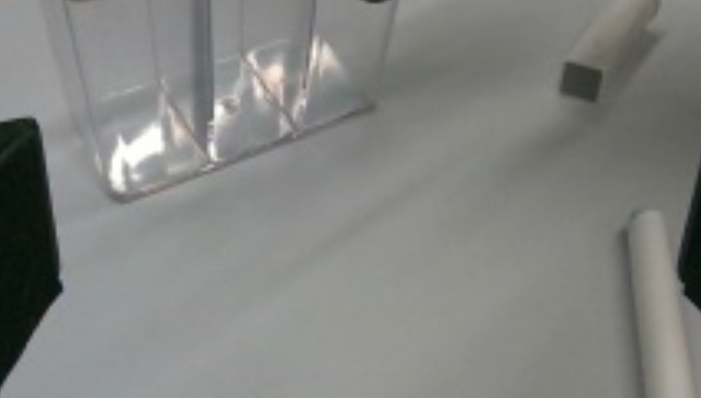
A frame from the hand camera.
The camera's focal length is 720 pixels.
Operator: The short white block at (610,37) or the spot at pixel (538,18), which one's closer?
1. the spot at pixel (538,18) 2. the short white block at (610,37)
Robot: 2.
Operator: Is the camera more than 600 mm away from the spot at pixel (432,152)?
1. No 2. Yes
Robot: 1.
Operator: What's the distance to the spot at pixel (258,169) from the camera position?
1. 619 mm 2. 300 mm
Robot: 2.
